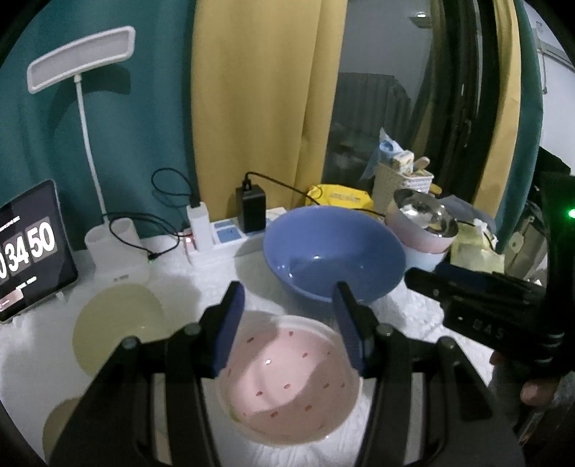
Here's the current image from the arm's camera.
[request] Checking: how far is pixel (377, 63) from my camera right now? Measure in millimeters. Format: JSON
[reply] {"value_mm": 596}
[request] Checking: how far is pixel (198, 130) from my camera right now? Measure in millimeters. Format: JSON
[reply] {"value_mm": 266}
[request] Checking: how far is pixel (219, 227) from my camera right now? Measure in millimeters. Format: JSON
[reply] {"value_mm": 352}
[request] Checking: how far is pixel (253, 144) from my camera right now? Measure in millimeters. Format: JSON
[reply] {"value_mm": 309}
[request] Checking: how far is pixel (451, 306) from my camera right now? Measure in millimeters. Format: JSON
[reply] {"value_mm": 96}
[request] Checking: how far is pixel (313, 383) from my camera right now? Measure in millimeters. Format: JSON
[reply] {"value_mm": 180}
